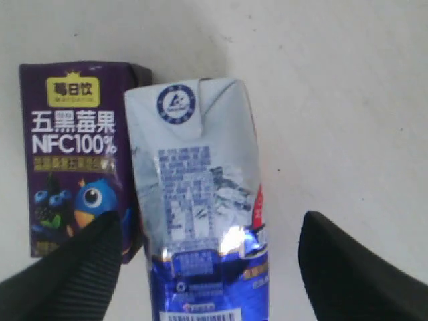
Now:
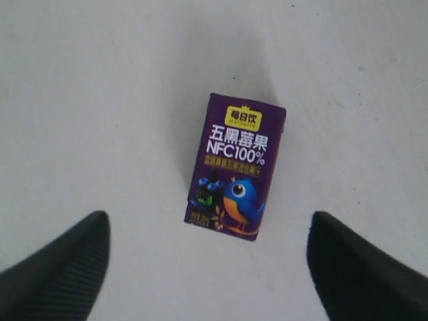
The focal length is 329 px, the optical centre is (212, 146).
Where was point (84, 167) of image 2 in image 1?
out of view
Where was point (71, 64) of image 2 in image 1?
out of view
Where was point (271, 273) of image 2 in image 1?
hidden
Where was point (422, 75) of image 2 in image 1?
out of view
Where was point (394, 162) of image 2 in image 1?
[317, 103]
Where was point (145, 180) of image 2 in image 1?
[2, 202]
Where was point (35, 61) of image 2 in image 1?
out of view
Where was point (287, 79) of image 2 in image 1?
[147, 20]
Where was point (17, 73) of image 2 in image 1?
out of view
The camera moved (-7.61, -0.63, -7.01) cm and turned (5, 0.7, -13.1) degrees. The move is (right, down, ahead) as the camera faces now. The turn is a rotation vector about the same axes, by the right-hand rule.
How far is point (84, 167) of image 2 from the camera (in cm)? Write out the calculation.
In image 1: out of view, so can't triangulate
Depth by eye ≈ 26.3 cm
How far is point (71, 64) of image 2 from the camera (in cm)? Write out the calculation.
In image 1: out of view, so can't triangulate
Depth by eye ≈ 26.6 cm
